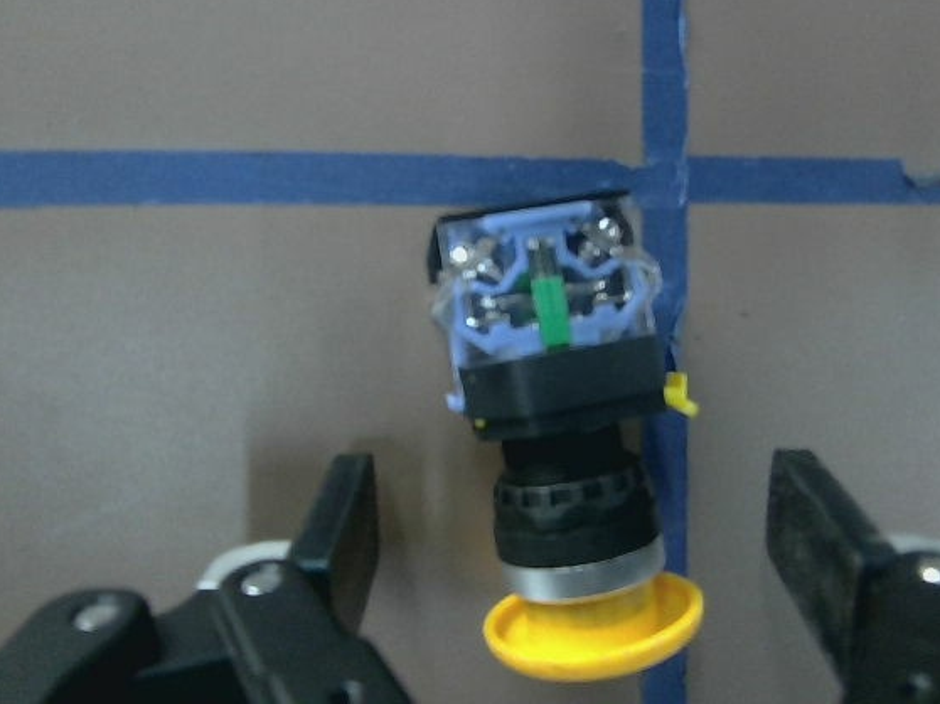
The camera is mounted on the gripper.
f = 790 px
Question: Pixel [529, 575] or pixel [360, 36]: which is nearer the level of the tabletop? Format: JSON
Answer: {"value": "pixel [360, 36]"}

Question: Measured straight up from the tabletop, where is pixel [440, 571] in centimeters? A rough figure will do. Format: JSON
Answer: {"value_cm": 0}

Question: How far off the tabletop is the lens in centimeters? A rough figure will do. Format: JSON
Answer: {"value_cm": 15}

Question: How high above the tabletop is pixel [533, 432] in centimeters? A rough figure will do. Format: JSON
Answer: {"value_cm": 3}

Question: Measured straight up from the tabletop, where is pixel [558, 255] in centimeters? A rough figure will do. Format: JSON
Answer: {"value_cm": 3}

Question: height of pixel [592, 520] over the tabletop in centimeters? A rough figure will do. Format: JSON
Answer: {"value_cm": 3}

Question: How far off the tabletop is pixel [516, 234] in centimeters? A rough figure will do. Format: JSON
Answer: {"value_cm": 3}

